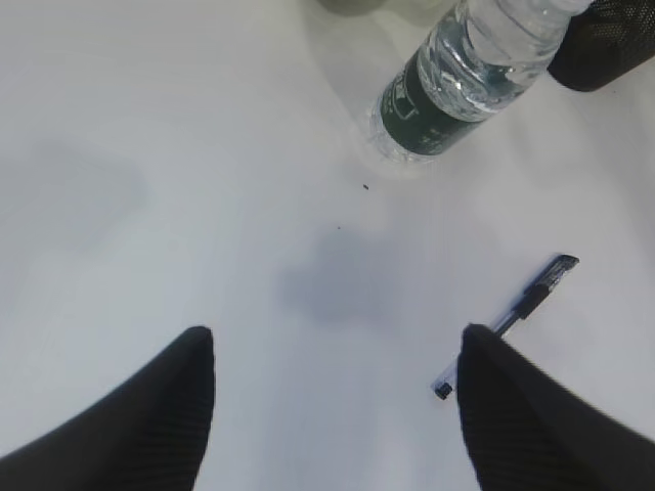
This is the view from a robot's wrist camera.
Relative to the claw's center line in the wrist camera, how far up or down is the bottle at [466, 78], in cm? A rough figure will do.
up by 5 centimeters
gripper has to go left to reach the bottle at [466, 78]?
no
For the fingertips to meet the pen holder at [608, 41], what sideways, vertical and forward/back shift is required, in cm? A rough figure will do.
right by 20 centimeters, up by 7 centimeters, forward by 29 centimeters
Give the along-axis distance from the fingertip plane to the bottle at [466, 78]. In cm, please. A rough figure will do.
17 centimeters
